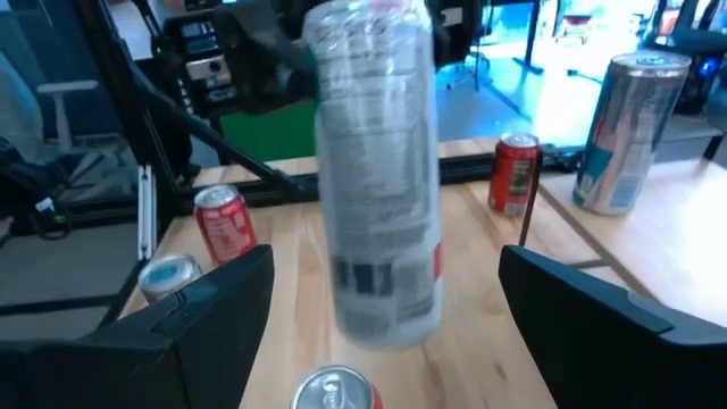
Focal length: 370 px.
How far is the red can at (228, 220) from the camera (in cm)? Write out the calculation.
Physical size ~ 6.2 cm
Edge pixels: (202, 231), (248, 213)
Size in the image = sqrt((248 - 202)**2 + (231 - 213)**2) = 49 px
Depth = focal length * physical size / size in the image = 370 * 6.2 / 49 = 46.8 cm
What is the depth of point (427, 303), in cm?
16.8
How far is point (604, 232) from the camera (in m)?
0.322
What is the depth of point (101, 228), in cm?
78.2
